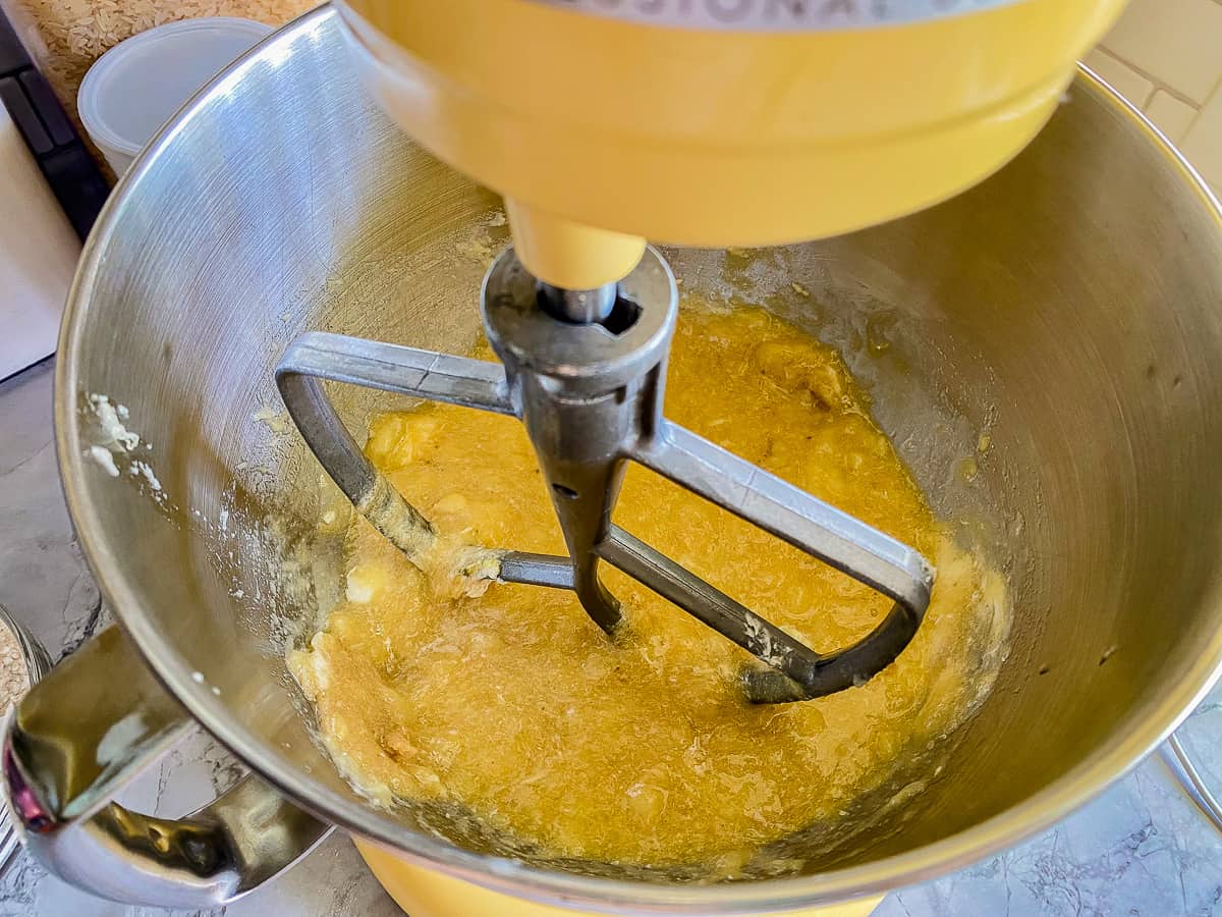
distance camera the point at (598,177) 270 millimeters
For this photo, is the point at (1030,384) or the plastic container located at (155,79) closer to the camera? The point at (1030,384)
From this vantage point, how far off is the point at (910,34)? 250 millimeters
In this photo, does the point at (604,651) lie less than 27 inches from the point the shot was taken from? Yes
